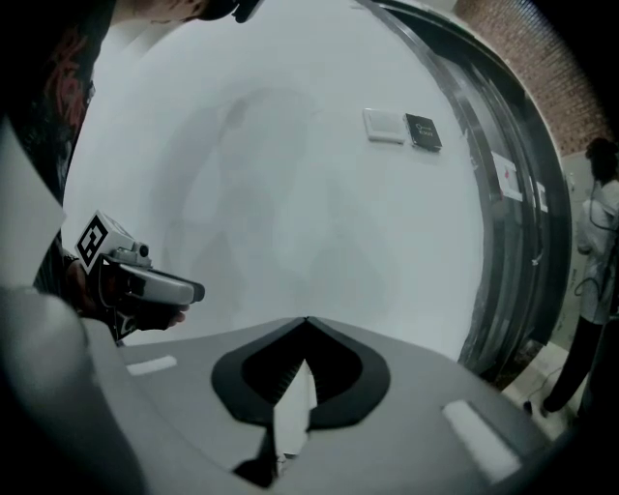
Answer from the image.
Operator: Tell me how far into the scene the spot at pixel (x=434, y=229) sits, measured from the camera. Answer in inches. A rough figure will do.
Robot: About 10 in.
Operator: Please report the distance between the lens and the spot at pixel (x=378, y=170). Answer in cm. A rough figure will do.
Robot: Around 25 cm.
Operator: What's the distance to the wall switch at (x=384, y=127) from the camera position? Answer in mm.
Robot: The wall switch at (x=384, y=127) sits about 242 mm away.
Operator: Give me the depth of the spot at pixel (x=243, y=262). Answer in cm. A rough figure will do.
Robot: It's roughly 28 cm from the lens.
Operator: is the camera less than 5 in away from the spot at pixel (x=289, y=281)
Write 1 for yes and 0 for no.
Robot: 0
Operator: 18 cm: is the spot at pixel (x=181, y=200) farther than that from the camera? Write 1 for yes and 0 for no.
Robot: 1
